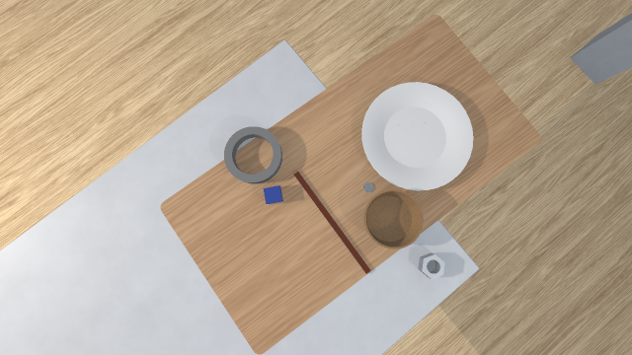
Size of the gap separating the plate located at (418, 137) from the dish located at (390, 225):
13mm
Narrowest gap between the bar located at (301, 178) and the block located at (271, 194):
34mm
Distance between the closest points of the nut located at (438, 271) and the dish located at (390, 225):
40mm
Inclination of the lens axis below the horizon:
83°
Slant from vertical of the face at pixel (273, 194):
90°
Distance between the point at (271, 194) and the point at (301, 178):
65mm
